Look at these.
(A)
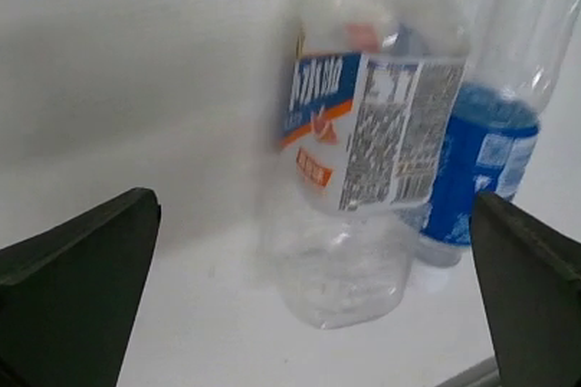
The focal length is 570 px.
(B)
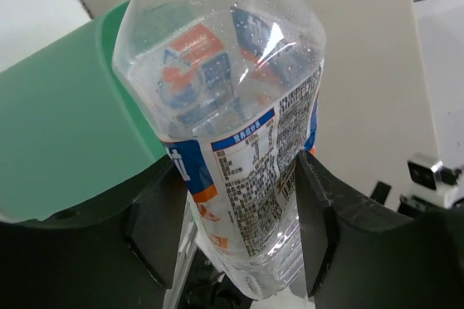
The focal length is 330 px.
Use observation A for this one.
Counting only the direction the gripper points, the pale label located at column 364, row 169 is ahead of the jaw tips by 5.8 centimetres.
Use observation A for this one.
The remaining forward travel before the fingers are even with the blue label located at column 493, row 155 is 8.2 centimetres.
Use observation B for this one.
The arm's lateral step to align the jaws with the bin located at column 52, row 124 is 17.7 centimetres to the left.
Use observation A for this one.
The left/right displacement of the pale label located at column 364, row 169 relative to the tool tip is 1.9 centimetres to the right.
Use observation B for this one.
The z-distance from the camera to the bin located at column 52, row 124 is 29.2 centimetres.
